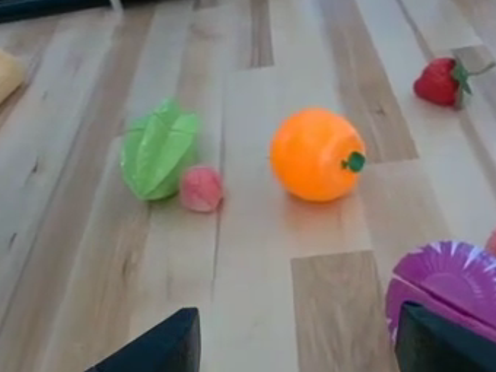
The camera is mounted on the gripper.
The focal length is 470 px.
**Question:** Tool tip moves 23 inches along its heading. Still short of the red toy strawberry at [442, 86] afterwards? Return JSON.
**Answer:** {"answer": false}

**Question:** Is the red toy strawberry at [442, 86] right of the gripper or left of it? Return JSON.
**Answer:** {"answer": "right"}

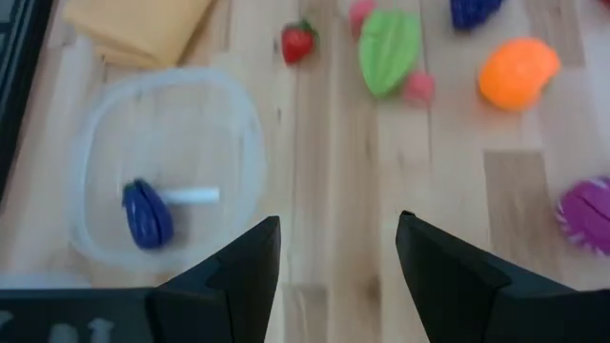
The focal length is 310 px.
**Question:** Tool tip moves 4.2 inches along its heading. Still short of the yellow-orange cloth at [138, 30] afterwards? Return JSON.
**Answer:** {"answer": true}

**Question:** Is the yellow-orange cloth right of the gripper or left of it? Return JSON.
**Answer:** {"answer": "left"}

